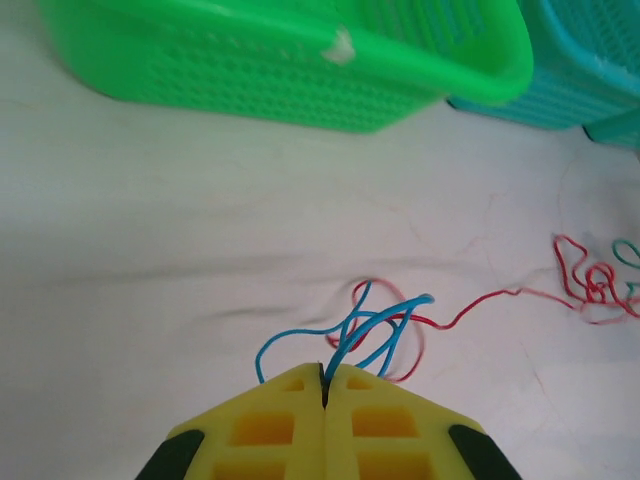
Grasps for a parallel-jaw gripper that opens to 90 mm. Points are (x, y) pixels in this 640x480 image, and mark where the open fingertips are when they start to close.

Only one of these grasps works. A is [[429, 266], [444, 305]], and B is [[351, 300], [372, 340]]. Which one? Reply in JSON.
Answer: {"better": "B", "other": "misses"}

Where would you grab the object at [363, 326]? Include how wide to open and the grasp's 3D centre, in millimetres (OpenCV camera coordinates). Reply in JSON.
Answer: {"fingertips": [[358, 294], [377, 341]], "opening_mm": 26, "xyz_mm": [25, 41, 208]}

